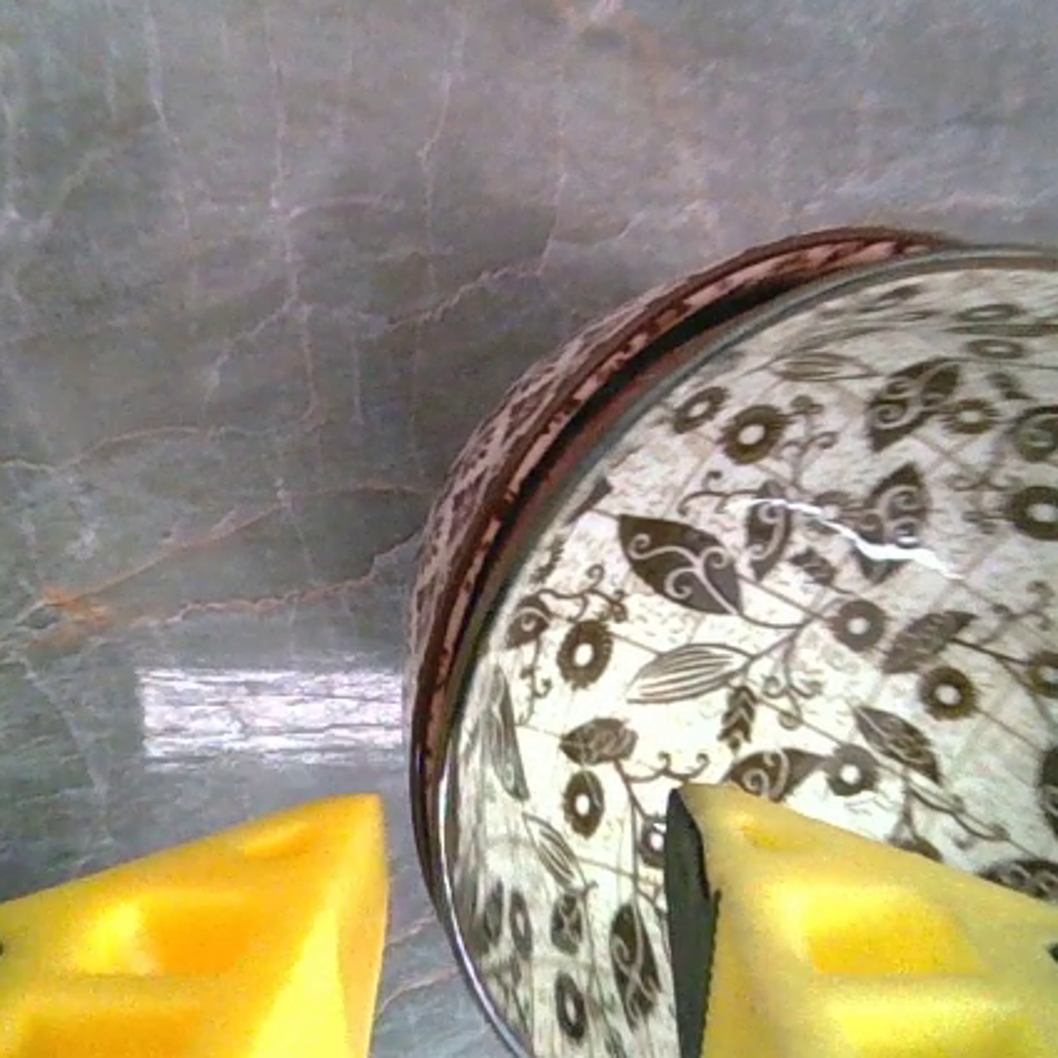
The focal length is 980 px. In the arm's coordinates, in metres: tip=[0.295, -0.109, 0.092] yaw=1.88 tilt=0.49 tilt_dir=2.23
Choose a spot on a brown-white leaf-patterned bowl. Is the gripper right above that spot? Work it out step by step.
Brown-white leaf-patterned bowl: pixel (899, 600)
Going straight down, the gripper lands at: (472, 774)
Offset right in the picture ≈ 0.086 m
Offset up in the picture ≈ -0.007 m, ignoring height (the point only appears above the landing spot because of the viewpoint)
Picture right, in the arm's axes = (cos(yaw), sin(yaw)) = (cos(1.88), sin(1.88)) = (-0.304, 0.953)
Picture up, in the arm's axes = (-sin(yaw), cos(yaw)) = (-0.953, -0.304)
Move = offset right * picture right + offset up * picture up = 0.086 * (-0.304, 0.953) + (-0.007) * (-0.953, -0.304) = (-0.019, 0.084) m
Goal = tip + move = (0.295, -0.109) + (-0.019, 0.084) = (0.276, -0.025) m
Length of the move = sqrt((-0.019)^2 + 0.084^2) = 0.086 m
Lined up (within 0.02 m)? 0.086 >= 0.02, so no
